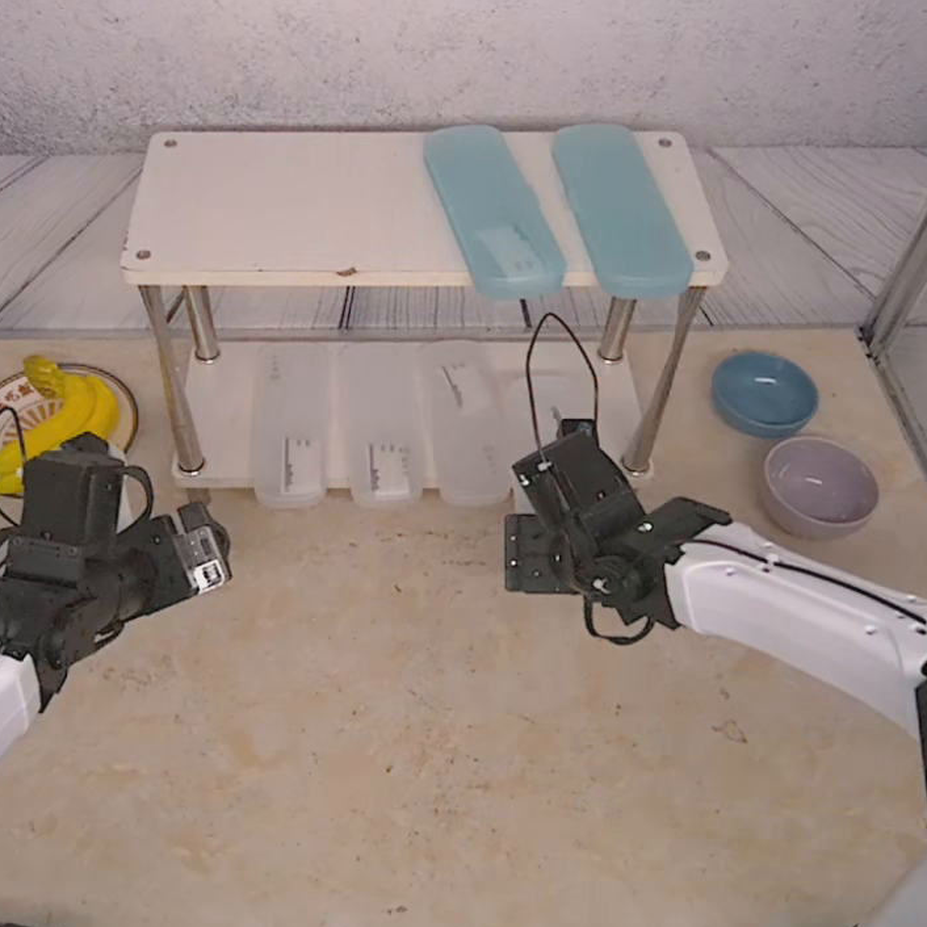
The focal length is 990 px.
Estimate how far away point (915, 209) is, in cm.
113.5
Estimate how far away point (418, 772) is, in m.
0.888
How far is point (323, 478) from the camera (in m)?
1.006
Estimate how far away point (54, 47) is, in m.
0.989
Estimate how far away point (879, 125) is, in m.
1.055
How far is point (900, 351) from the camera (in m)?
1.250
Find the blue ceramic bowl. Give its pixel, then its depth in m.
(762, 393), 1.148 m
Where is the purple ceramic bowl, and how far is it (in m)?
(818, 489), 1.051 m
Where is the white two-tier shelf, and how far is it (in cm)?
(322, 330), 127.2 cm
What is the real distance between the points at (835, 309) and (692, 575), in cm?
78.1
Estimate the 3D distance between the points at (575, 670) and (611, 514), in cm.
29.8
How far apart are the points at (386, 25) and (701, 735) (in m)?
0.738
